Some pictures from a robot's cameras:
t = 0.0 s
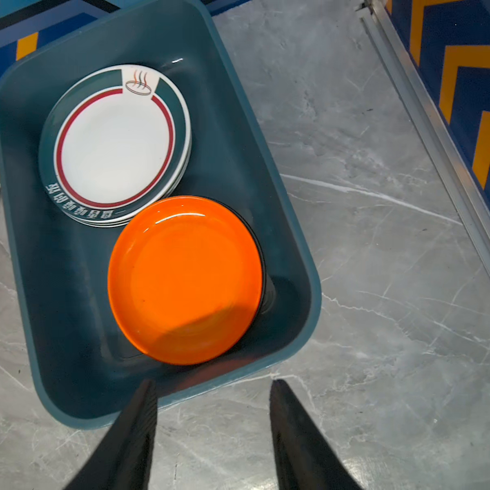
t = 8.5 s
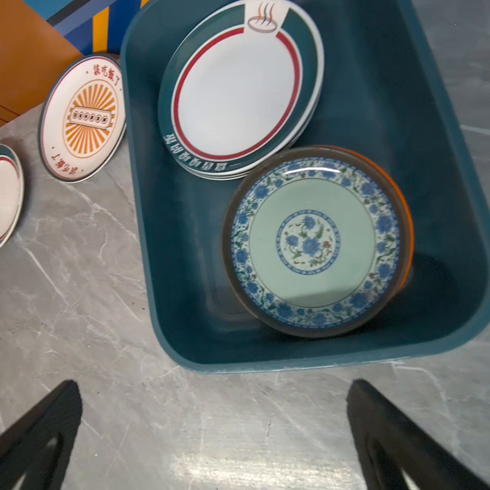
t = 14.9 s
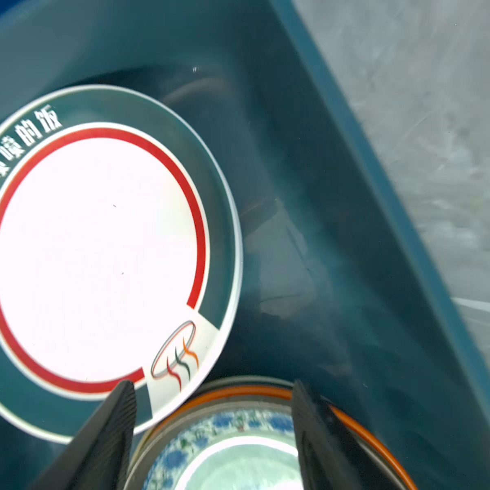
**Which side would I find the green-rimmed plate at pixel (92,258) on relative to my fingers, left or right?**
Left

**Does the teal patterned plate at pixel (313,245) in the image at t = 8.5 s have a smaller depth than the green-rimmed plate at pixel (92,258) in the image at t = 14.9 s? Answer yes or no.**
No

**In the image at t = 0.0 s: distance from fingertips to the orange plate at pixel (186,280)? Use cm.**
About 19.0 cm

